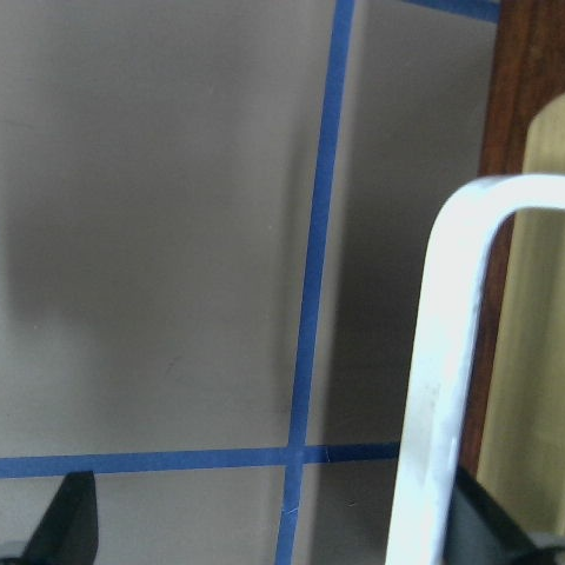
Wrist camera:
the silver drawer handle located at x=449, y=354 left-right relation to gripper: Right.
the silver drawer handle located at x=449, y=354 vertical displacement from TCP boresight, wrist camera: Up: 1.7 in.
